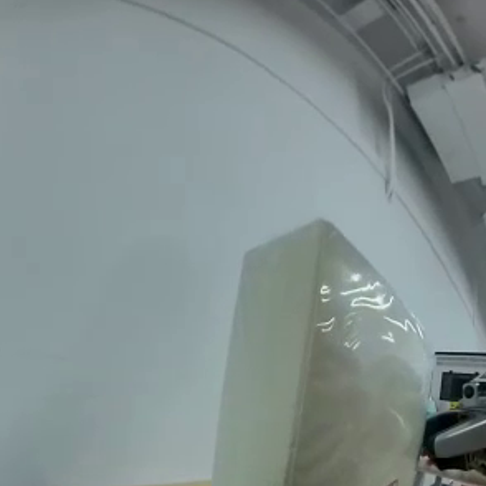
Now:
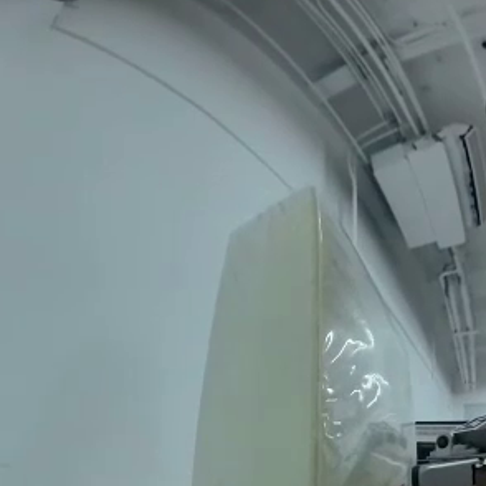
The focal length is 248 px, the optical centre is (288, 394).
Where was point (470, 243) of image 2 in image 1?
out of view
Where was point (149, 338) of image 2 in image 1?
[196, 245]
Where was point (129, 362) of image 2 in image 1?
[179, 267]
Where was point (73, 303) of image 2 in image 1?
[125, 213]
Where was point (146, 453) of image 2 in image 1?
[194, 352]
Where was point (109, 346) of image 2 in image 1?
[160, 251]
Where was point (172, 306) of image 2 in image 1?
[217, 218]
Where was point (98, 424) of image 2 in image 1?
[150, 321]
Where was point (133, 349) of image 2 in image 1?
[181, 255]
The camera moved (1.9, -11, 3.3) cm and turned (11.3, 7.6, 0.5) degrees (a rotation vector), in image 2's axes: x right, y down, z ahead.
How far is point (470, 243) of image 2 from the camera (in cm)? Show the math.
Match in image 1: out of view, so can't triangulate
Depth by eye ≈ 229.9 cm
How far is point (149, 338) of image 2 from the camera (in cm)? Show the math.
Match in image 1: (196, 245)
Lens distortion: too large to triangulate
Depth by eye ≈ 47.5 cm
